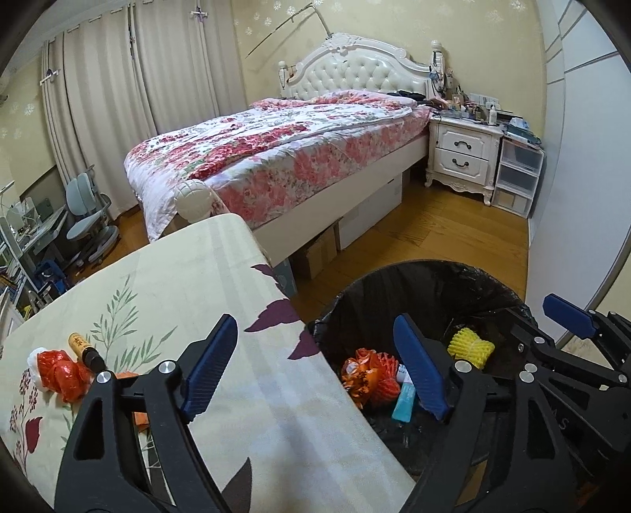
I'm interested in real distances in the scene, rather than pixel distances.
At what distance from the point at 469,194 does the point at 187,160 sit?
180.9 centimetres

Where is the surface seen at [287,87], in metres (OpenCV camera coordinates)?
(-0.347, -1.990, 2.394)

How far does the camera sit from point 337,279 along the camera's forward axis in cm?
108.0

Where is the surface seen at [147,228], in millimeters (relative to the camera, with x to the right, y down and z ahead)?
(-444, -70, 525)

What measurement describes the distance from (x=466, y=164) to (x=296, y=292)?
1395mm

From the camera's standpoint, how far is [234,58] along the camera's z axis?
2.235 metres

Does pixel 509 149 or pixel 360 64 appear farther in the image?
pixel 360 64

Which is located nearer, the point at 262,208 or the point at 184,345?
the point at 184,345

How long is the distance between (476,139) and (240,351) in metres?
1.724

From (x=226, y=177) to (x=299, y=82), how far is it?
2.392 meters

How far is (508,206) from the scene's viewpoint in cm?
131.0

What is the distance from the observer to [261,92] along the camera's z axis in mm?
2703

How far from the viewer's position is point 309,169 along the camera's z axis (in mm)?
774

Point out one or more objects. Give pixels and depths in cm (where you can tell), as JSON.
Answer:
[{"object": "table", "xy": [165, 284], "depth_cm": 23.5}, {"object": "black-lined trash bin", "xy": [489, 284], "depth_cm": 26.4}, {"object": "desk chair", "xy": [86, 221]}, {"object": "small brown bottle", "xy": [83, 349]}, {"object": "white nightstand", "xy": [461, 158], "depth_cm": 135.5}, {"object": "orange scrap", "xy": [139, 416]}]

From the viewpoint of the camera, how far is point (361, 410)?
0.225 metres

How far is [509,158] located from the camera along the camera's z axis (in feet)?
3.758

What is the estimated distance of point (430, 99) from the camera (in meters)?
1.453

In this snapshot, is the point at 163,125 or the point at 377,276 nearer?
the point at 377,276
